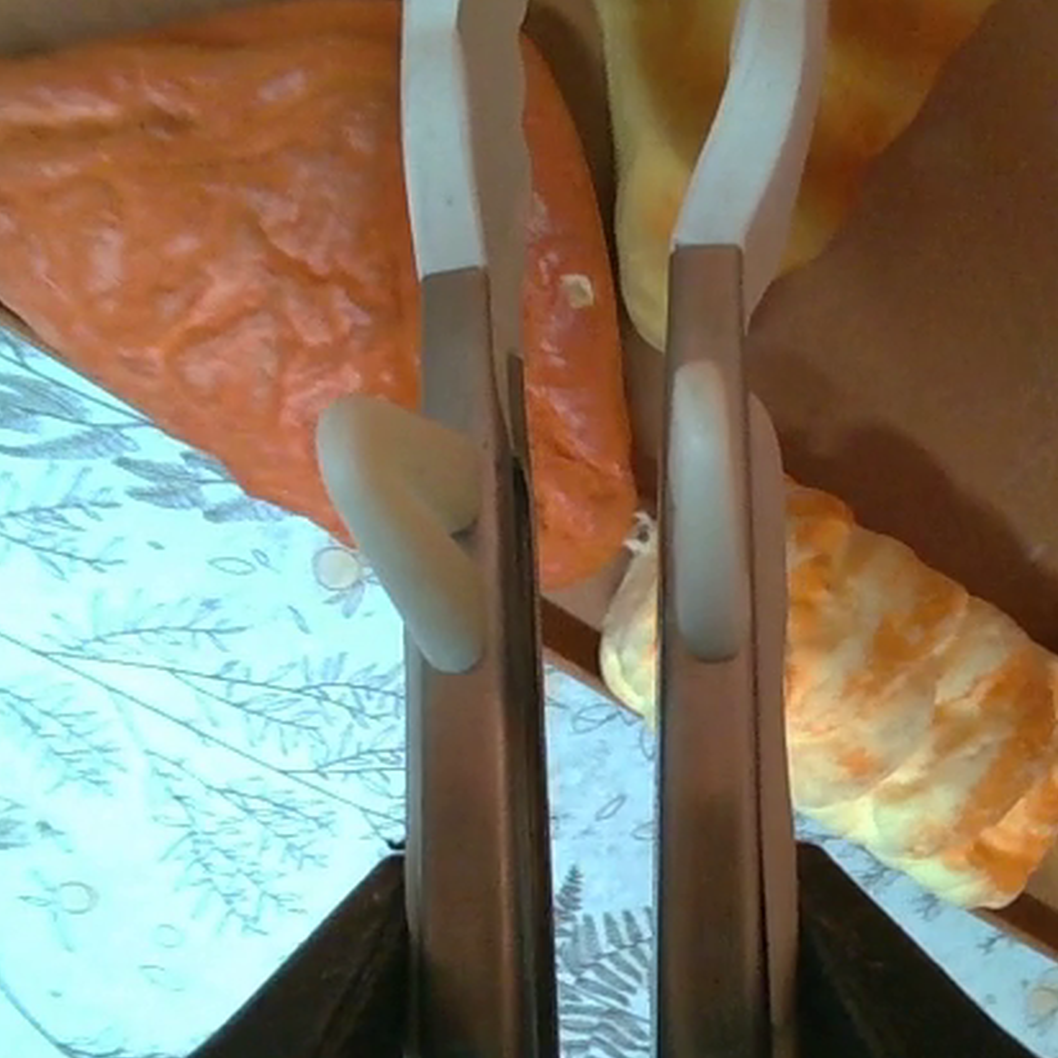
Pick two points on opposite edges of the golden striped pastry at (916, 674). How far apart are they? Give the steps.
Physical span ≈ 5.4 cm
Edge pixels: (817, 818), (971, 596)
Apparent span = √((971 - 817)² + (818 - 596)²) = 270 px
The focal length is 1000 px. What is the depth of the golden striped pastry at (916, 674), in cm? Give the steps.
Depth = focal length · physical span / apparent span = 1000 · 5.4 / 270 = 20.0 cm
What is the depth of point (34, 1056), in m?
0.233
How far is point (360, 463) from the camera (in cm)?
7.3
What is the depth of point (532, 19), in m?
0.193
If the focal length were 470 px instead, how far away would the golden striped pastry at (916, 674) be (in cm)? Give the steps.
Depth = focal length · physical span / apparent span = 470 · 5.4 / 270 = 9.4 cm
